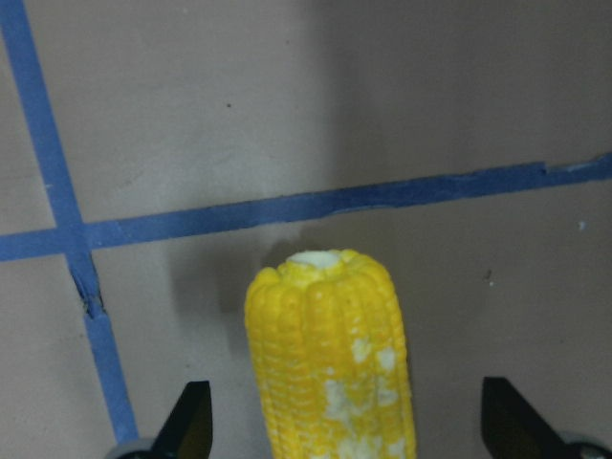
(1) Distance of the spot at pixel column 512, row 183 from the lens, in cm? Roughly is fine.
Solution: 16 centimeters.
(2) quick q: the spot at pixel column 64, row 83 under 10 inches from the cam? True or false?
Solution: True.
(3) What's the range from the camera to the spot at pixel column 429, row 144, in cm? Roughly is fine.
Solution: 16 centimeters.
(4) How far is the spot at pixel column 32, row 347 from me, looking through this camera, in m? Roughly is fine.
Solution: 0.17 meters.
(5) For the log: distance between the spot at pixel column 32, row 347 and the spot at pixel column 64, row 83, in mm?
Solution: 102 millimeters.
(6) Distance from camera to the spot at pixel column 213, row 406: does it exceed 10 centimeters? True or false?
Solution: True.
